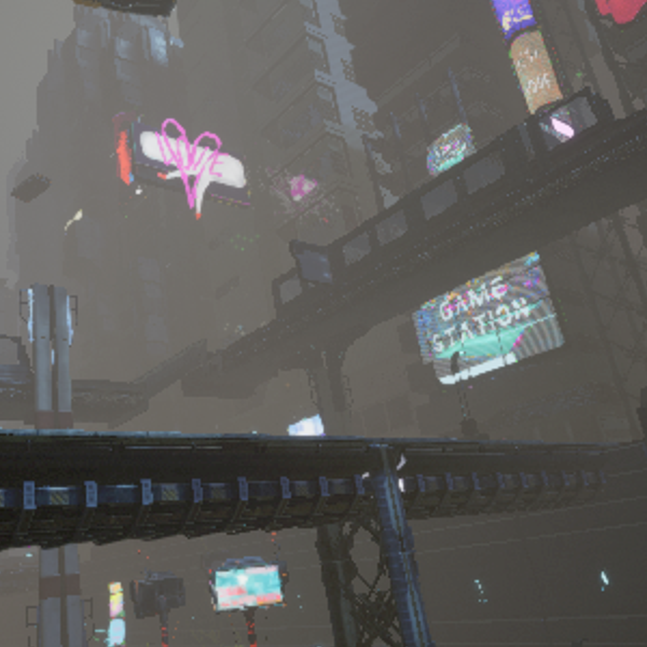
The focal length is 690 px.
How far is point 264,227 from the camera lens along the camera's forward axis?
7169 cm

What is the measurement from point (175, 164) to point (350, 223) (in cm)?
1878

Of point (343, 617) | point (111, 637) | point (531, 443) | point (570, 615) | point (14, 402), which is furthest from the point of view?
point (111, 637)

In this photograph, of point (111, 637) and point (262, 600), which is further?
point (111, 637)

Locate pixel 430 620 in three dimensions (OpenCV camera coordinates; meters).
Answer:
(4.87, 14.34, 34.49)

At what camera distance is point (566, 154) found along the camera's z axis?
3261 cm

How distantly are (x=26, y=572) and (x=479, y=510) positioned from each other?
49017 millimetres

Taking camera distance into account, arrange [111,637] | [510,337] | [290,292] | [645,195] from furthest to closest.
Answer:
[290,292], [111,637], [510,337], [645,195]

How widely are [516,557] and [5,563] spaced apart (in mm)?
60129

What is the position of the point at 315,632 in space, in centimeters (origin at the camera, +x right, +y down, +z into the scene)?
(-67, 1743, 3914)

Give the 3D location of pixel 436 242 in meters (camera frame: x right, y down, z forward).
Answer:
(5.55, -4.18, 37.19)

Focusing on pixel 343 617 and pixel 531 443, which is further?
pixel 531 443

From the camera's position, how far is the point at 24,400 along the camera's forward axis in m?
38.6

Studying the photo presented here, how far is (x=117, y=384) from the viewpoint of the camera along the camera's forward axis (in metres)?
42.8

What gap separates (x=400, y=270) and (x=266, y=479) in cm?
2262

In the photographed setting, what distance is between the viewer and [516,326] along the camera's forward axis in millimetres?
44531

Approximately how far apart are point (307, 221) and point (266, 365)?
2202 centimetres

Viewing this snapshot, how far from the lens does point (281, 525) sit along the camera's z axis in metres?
18.6

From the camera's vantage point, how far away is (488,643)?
31822 millimetres

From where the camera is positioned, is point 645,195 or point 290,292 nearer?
point 645,195

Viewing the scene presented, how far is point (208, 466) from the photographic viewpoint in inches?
631

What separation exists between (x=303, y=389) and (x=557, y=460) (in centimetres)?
3967

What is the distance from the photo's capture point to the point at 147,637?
51.6 meters
